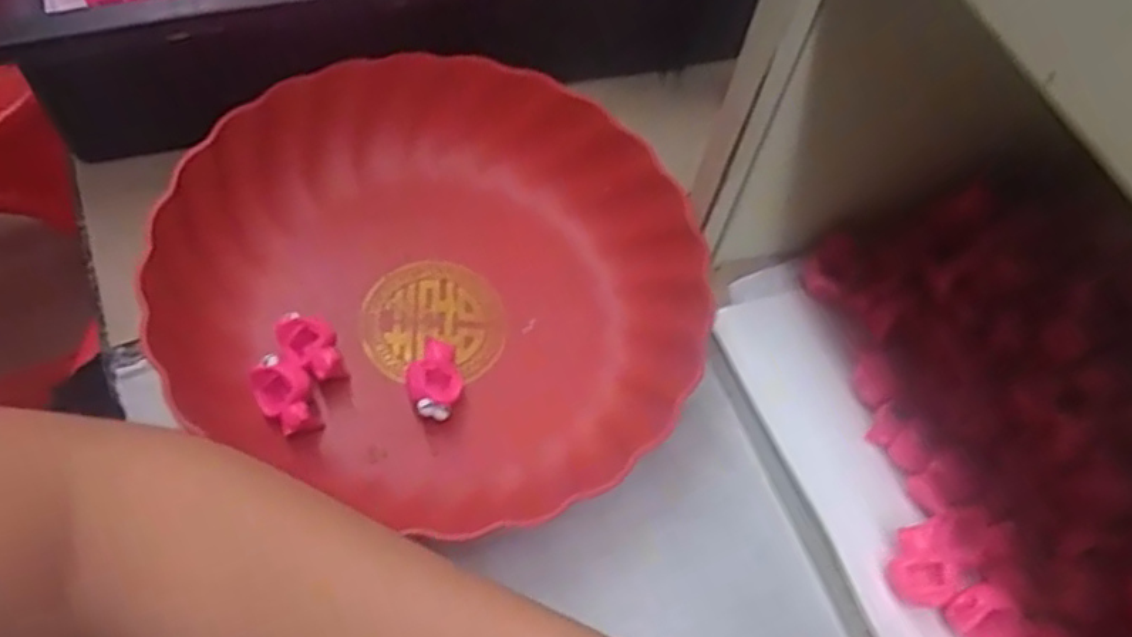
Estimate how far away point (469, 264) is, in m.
0.374
